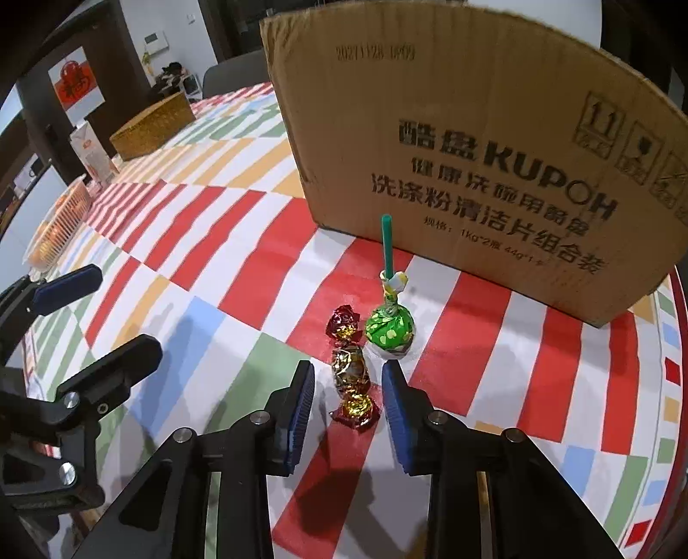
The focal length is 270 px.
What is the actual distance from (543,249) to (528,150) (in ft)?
0.182

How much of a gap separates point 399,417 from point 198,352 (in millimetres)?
137

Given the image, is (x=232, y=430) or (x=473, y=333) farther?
(x=473, y=333)

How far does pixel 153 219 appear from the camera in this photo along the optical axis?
247 mm

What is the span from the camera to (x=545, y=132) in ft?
0.200

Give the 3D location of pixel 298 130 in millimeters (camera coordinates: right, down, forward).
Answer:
(-26, -87, 118)

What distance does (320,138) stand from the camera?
0.388 ft

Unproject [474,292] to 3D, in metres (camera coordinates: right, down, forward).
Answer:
(0.078, -0.003, 0.152)

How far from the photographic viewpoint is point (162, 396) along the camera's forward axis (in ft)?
0.463

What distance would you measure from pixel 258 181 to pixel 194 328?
0.160 meters

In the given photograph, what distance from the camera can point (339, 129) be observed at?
4.25 inches

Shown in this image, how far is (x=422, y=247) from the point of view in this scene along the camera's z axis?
159 millimetres

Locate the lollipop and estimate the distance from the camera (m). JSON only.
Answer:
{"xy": [390, 330], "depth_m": 0.126}

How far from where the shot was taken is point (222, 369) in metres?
0.147

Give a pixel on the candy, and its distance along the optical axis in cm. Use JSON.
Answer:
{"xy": [351, 375], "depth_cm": 12.1}

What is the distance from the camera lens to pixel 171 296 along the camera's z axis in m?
0.182

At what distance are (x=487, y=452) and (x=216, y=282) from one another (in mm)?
193

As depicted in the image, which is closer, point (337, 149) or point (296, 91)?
point (296, 91)

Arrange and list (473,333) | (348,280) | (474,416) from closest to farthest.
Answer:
(474,416), (473,333), (348,280)
